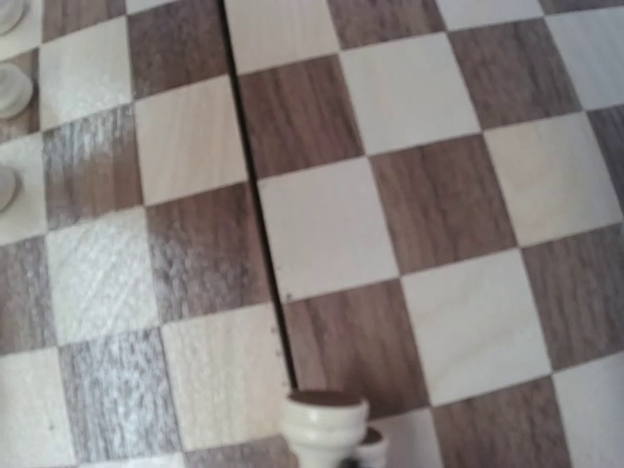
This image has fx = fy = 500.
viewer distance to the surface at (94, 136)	12.9 cm
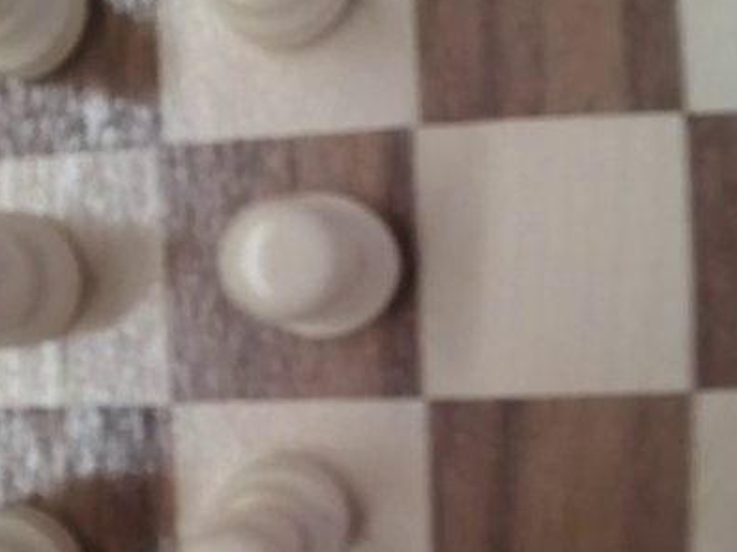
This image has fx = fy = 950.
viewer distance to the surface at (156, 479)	11.1 cm
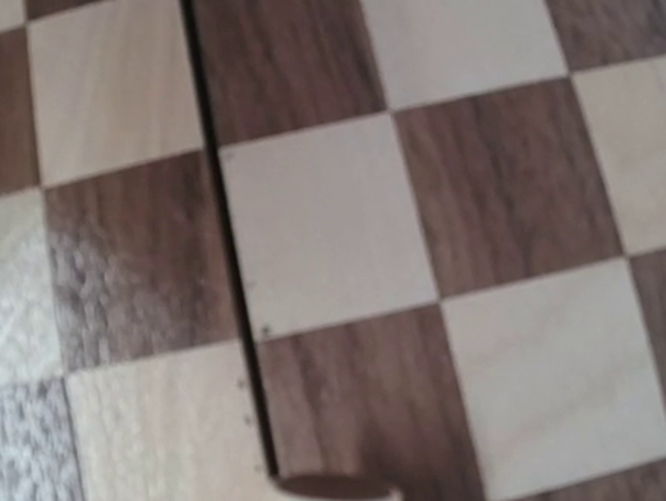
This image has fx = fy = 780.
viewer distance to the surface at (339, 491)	8.9 cm
